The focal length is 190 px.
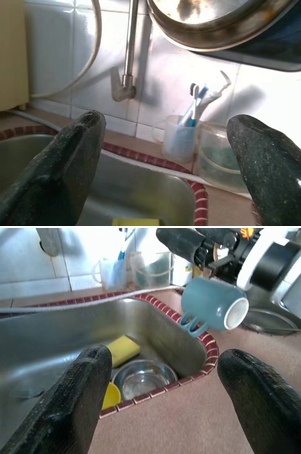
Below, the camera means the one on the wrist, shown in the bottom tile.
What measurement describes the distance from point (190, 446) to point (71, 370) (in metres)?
0.141

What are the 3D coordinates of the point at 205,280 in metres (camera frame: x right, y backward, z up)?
(0.095, -0.337, 0.105)

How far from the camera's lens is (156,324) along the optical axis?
1.513 ft

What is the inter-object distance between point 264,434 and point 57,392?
7.3 centimetres

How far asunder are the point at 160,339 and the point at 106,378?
0.371 m

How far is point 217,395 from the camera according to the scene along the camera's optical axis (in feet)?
0.712

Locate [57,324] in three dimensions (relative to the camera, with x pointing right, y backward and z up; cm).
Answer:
(-22.0, -44.1, 3.7)

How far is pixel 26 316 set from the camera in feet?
1.324

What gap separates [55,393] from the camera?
0.205 feet

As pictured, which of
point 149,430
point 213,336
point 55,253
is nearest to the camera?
point 149,430

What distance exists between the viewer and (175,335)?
1.310 ft

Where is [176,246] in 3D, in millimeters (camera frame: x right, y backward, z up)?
(27, -210, 103)

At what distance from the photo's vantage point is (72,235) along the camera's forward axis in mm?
448

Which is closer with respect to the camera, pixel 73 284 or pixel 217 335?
pixel 217 335

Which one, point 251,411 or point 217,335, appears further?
point 217,335

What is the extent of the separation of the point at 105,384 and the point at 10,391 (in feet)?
1.417

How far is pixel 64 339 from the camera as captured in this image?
1.534 ft

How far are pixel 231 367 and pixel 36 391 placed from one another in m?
0.449

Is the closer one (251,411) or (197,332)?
(251,411)

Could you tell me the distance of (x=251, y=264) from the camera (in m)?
0.182

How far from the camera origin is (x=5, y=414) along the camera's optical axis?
366mm

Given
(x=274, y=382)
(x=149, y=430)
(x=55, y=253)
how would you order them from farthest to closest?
(x=55, y=253), (x=149, y=430), (x=274, y=382)

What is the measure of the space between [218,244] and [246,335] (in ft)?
0.610
